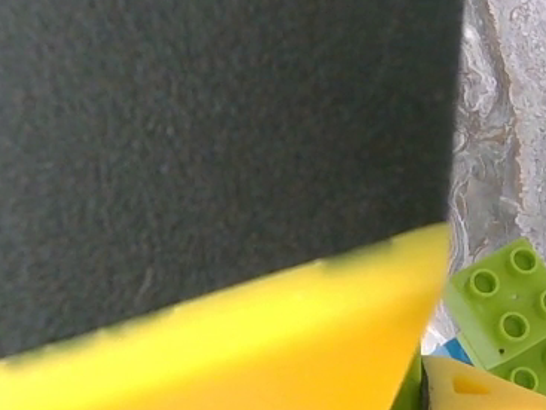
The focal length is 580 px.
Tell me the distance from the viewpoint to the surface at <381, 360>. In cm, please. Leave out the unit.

4.5

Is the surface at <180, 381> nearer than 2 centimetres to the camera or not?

No.

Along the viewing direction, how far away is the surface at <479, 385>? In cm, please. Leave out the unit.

8.0

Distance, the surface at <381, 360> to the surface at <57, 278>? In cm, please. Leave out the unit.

2.5

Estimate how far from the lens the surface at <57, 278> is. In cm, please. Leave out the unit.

3.6

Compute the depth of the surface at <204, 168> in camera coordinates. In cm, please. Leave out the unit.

3.7

